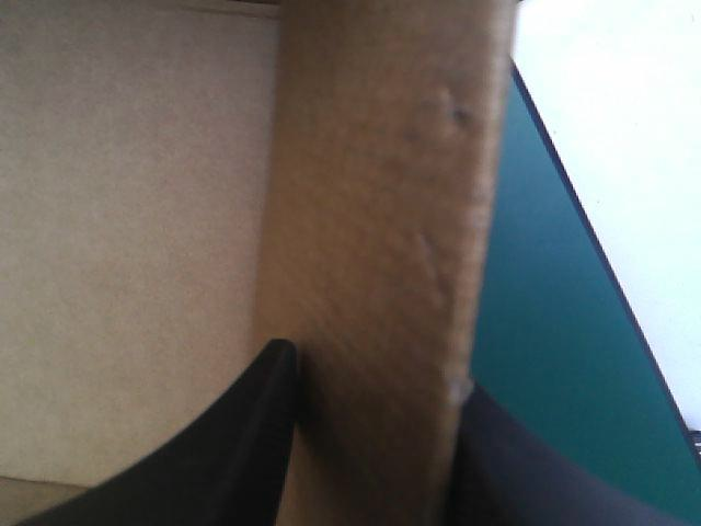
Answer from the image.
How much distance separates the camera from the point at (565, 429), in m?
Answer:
0.208
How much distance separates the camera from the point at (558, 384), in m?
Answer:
0.204
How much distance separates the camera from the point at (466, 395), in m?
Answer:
0.092
